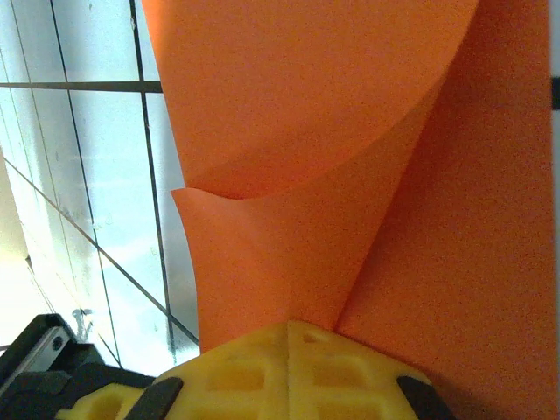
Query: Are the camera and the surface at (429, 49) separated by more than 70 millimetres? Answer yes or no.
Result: No.
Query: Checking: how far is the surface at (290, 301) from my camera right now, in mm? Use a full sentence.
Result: The z-distance from the camera to the surface at (290, 301) is 90 millimetres.
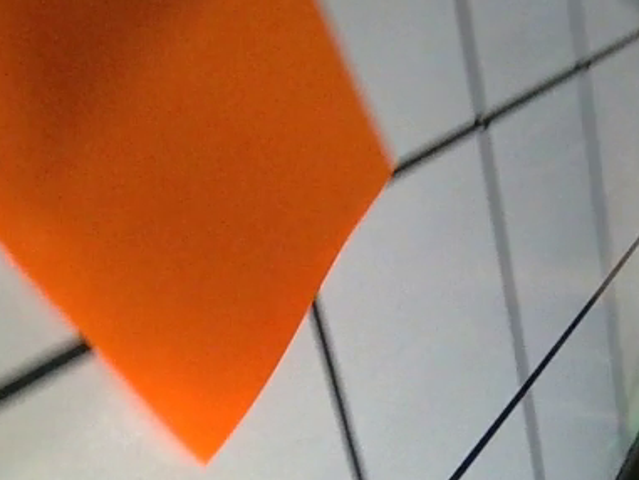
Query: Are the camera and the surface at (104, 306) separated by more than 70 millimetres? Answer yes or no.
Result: Yes.
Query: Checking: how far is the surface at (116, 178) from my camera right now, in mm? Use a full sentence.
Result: The z-distance from the camera to the surface at (116, 178) is 117 millimetres.
